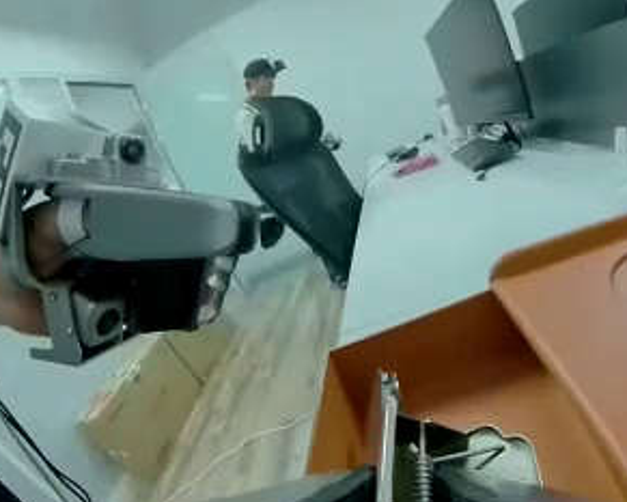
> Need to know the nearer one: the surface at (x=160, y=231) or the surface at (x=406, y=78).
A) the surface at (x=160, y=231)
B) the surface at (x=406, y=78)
A
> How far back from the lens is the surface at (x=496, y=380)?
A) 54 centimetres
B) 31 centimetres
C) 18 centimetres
C
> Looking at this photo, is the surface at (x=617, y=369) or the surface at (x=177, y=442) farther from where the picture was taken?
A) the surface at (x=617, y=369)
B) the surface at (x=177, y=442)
B
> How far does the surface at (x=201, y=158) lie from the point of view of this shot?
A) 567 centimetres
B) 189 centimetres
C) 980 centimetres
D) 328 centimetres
D
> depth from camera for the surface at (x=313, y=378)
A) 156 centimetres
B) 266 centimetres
A
